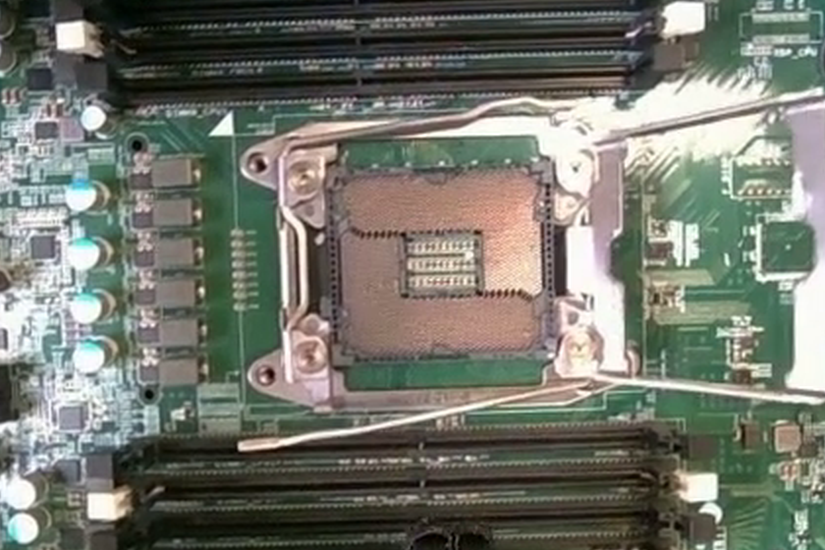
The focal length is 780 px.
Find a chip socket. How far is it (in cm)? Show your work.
Pixel: (440, 252)
Edge pixels: (329, 262), (551, 260)
Apparent size = sqrt((551 - 329)^2 + (262 - 260)^2) = 222 px
True size ≈ 5.8 cm
Distance = focal length * true size / apparent size = 780 * 5.8 / 222 = 20.4 cm
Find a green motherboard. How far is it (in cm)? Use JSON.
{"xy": [812, 545], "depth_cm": 21.0}
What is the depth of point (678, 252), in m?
0.206
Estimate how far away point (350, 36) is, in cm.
19.9
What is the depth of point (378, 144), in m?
0.204
